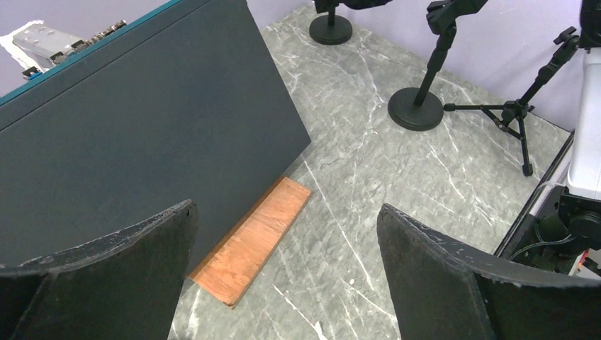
1. The length of the wood block is what?
(A) 8.5 inches (B) 4.3 inches
A
2. Please report the distance between the lens and the wood block.
(A) 17.8 inches (B) 81.2 inches (C) 38.0 inches (D) 8.3 inches
A
3. How much jaw opening does the wood block require?
(A) 2.8 inches (B) 18.6 inches (C) 9.9 inches (D) 5.3 inches
A
4. Quick check: how far is the small tripod at (x=516, y=108) from the dark board at (x=161, y=124)?
(A) 40.4 inches (B) 13.4 inches (C) 23.3 inches (D) 70.2 inches
C
